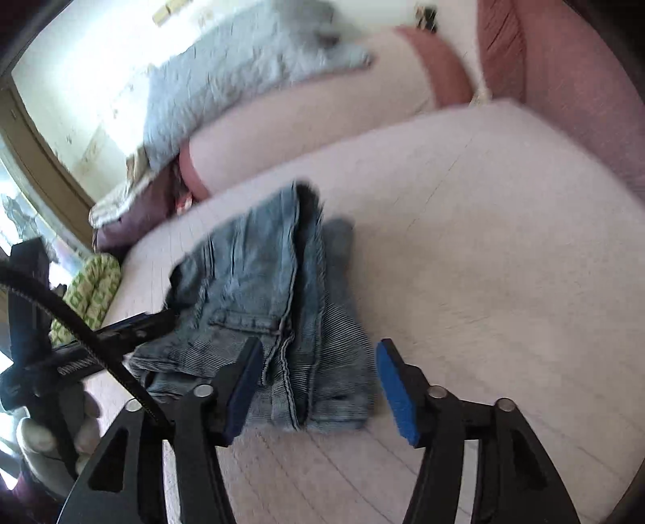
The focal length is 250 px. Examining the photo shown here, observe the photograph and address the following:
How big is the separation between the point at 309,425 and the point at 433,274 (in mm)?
144

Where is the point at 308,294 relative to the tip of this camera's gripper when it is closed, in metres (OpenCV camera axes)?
(-0.008, -0.025, 0.046)

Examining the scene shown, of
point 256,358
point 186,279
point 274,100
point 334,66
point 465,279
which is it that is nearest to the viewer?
point 256,358

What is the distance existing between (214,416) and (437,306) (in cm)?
15.9

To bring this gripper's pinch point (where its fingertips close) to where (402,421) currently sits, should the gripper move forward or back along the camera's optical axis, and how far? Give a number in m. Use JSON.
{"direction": "back", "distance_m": 0.055}

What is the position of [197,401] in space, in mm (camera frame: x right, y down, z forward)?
(-40, 41, 69)

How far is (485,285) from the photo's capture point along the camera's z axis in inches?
6.18

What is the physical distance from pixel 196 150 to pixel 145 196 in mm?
220

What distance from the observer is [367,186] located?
0.997 feet

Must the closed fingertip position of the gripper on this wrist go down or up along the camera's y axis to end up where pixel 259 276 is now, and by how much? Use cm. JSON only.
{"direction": "up", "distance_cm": 3.7}

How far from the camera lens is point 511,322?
5.13 inches

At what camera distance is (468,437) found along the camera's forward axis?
62mm

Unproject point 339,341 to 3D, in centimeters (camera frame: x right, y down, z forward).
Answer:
(1.3, 4.1, 15.6)

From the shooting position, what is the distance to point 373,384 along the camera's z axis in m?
0.153

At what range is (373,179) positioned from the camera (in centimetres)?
30.8

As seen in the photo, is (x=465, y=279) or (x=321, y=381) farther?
(x=465, y=279)

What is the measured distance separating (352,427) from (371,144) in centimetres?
41.9

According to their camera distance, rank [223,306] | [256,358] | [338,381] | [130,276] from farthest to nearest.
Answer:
[130,276]
[223,306]
[338,381]
[256,358]

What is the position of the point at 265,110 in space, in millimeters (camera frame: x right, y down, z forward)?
(-121, -387, 475)

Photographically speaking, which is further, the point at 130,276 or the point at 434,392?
the point at 130,276

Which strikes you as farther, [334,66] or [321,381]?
[334,66]

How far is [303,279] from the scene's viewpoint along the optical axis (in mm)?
182

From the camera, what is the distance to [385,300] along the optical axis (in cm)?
19.2

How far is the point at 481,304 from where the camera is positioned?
0.150 meters

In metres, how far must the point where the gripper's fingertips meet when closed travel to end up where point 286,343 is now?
0.033

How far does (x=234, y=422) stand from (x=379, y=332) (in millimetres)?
131

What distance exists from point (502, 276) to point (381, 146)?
1.012ft
